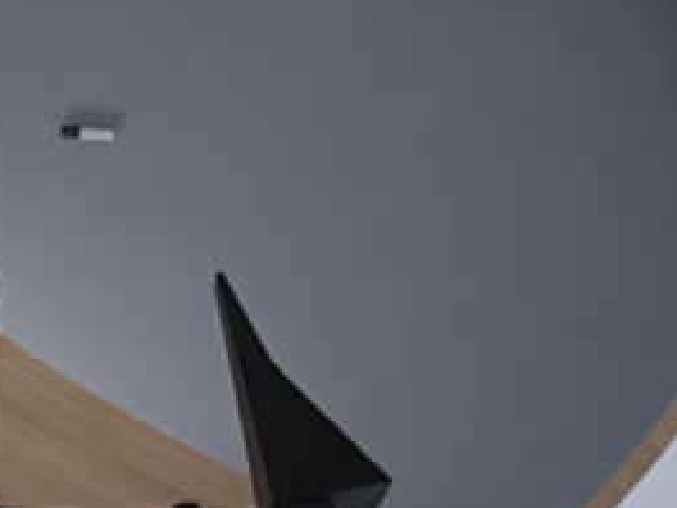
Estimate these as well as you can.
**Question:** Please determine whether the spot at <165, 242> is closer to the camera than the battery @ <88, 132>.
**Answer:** no

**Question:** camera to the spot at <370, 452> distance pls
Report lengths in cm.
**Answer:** 69.6

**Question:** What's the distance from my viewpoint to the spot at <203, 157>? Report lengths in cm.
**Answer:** 44.9

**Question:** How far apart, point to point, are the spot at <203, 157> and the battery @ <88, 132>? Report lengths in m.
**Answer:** 0.102

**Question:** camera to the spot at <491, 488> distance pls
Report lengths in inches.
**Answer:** 34.4

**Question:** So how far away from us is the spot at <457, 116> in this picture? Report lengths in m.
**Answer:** 0.541

